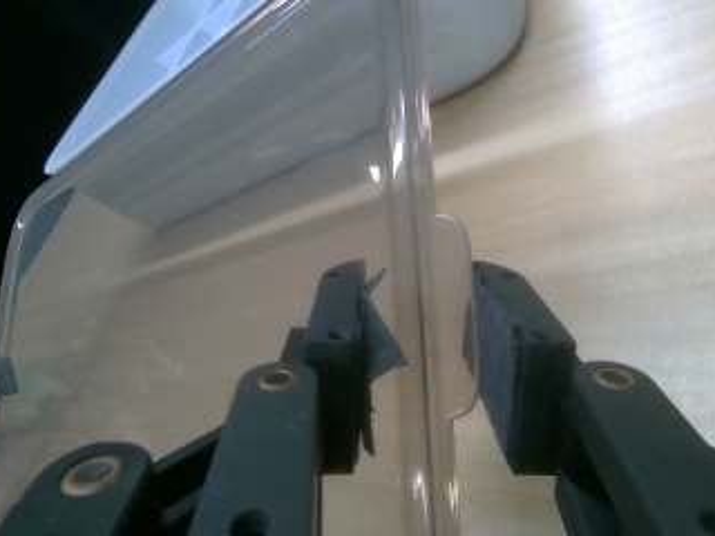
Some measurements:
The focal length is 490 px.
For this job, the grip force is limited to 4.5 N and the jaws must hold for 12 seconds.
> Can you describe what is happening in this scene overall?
A dark gripper has its jaws on either side of the edge of a clear plastic piece with a small rounded tab. A white plastic container sits behind it on a light wood-grain surface. A torn scrap of grey material sticks out from the left jaw.
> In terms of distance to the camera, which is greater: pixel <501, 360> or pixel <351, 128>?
Pixel <351, 128>.
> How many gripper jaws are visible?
Two
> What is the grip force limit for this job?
The grip force limit is 4.5 N.
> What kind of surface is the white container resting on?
A light wood-grain surface
